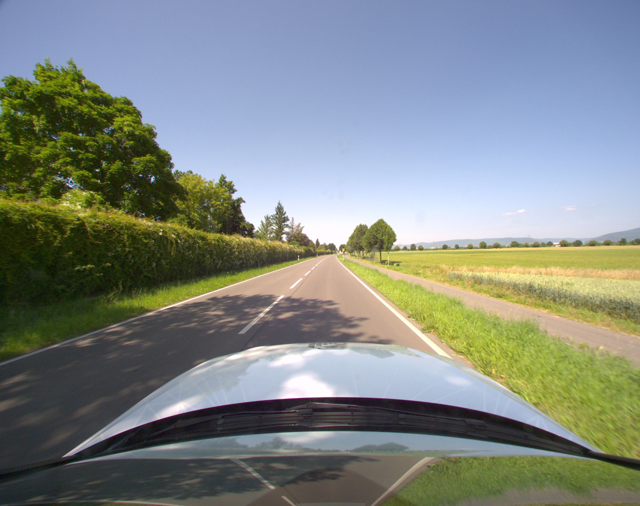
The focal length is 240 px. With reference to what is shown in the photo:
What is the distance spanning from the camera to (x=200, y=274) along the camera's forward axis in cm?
1446

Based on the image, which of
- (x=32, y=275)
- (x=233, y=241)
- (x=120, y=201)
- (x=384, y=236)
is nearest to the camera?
(x=32, y=275)

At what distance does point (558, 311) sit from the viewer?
26.7 ft

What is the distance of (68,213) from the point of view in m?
7.32

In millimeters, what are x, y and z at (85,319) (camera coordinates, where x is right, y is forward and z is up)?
(-5460, 5465, -1538)

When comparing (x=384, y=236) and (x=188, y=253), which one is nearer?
(x=188, y=253)

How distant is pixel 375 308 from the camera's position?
254 inches

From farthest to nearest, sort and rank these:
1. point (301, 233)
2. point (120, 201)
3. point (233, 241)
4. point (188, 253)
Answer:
point (301, 233) > point (233, 241) > point (120, 201) > point (188, 253)

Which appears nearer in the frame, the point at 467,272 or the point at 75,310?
the point at 75,310

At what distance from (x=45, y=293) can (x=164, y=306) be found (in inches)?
114

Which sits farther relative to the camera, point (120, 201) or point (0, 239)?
point (120, 201)

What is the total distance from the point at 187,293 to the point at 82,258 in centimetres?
321

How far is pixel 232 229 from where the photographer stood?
3147 centimetres

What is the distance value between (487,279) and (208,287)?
14597mm

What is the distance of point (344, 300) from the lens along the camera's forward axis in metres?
7.76

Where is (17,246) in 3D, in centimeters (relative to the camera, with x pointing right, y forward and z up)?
(-770, 601, 13)

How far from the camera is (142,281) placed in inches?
390

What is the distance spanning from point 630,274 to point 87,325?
1092 inches

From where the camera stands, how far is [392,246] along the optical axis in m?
39.7

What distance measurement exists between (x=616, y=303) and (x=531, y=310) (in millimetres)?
2028

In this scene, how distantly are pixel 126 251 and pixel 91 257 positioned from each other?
1.27 m

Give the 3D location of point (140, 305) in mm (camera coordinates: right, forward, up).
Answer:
(-5411, 7060, -1550)

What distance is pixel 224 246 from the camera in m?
17.1
